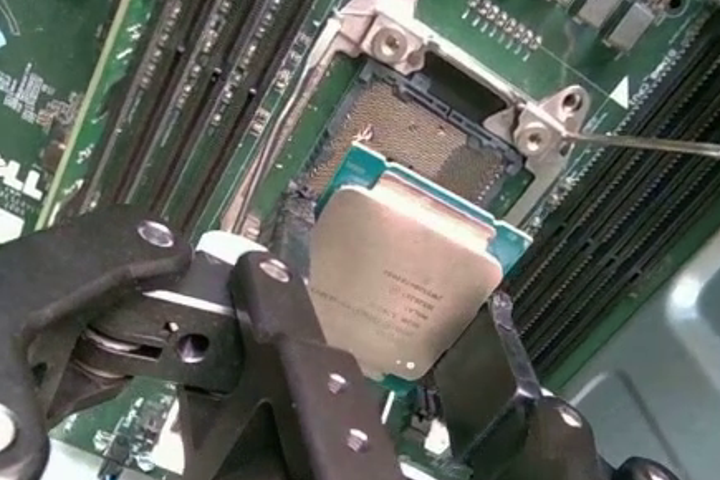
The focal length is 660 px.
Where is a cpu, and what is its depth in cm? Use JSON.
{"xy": [404, 282], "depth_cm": 14.4}
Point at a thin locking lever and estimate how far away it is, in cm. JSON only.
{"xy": [705, 149], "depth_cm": 13.3}
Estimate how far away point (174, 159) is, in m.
0.179
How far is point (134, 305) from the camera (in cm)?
9.8
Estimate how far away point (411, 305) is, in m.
0.148
